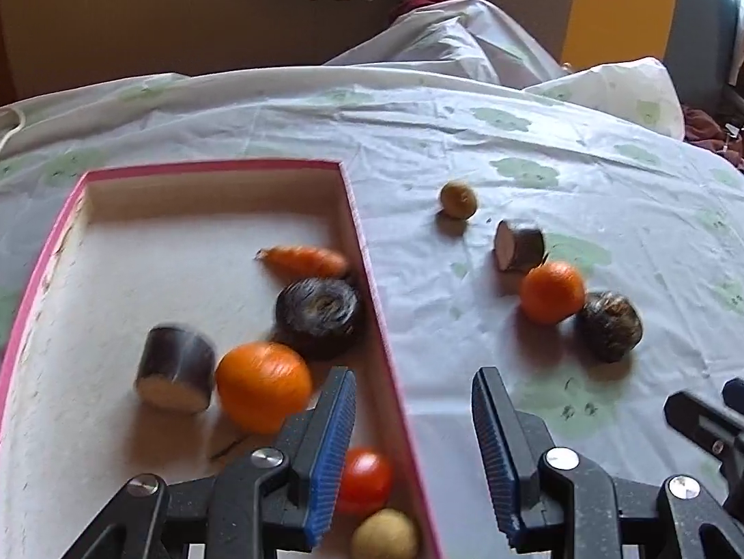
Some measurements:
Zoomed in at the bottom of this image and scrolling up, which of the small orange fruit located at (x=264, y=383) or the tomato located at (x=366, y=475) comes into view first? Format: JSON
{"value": "the tomato"}
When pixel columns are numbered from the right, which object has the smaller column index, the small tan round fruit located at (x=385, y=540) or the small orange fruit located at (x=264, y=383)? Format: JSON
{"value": "the small tan round fruit"}
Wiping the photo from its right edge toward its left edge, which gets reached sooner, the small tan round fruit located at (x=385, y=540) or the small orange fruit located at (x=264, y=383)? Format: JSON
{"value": "the small tan round fruit"}
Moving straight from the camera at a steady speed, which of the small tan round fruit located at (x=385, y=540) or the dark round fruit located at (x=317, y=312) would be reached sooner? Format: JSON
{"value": "the small tan round fruit"}
